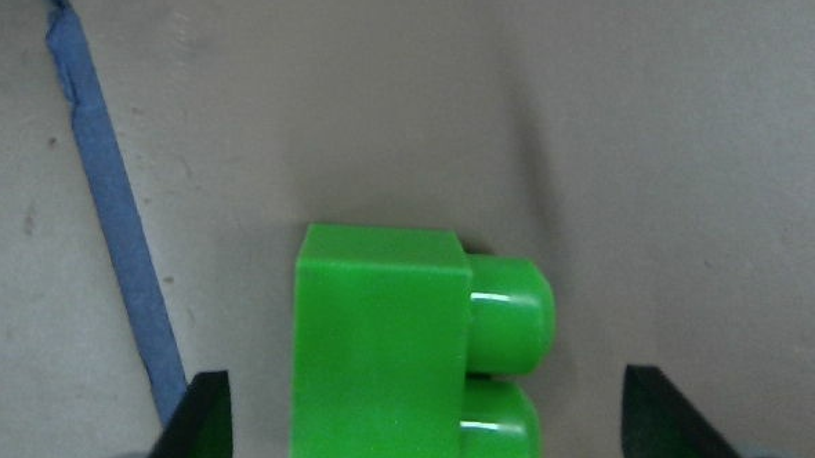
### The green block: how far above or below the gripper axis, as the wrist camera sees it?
up 2.6 centimetres

